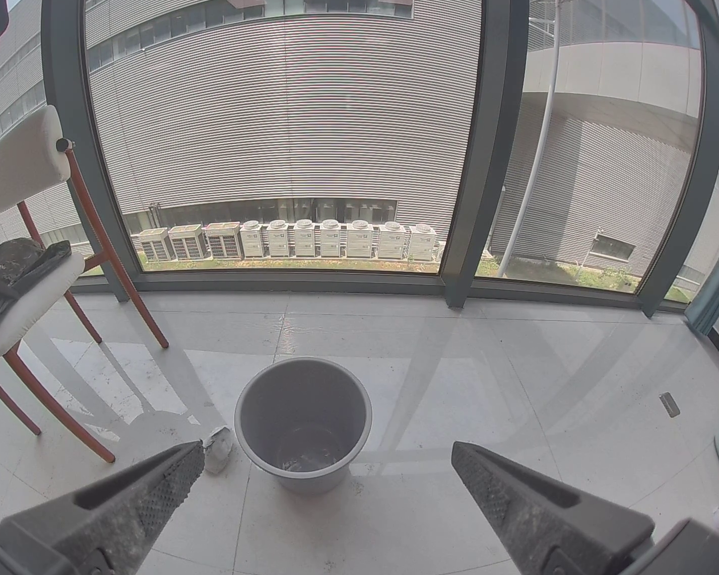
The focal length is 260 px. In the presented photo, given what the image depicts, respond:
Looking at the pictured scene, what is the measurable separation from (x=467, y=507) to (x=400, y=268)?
0.416 meters

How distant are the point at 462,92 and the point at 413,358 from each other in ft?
1.374

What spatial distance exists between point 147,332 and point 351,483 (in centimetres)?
41.6

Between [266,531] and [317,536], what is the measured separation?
49 millimetres

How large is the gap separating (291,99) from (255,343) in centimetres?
38.1

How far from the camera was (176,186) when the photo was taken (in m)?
0.406

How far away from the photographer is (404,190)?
1.454 feet

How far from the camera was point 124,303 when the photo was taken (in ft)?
1.394

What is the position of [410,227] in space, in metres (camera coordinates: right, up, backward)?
(0.094, 0.110, -0.482)

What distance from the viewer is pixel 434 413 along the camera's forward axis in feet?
0.986

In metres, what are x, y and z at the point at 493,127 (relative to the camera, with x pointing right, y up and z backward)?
(0.191, 0.228, -0.324)

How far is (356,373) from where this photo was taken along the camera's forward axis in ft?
1.131

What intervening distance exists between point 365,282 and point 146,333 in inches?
16.12

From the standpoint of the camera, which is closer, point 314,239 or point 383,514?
point 383,514

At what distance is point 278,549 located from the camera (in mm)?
160

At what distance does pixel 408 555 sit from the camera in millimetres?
165

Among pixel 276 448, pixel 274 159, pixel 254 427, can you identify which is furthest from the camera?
pixel 274 159

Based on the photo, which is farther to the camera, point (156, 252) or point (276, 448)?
point (156, 252)

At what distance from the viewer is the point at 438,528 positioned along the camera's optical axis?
7.38 inches

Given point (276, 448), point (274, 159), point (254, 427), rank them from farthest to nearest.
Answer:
point (274, 159)
point (276, 448)
point (254, 427)

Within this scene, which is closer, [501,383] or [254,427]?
[254,427]

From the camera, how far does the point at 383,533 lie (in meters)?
0.182

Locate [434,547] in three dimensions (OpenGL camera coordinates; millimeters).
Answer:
(79, -240, -172)
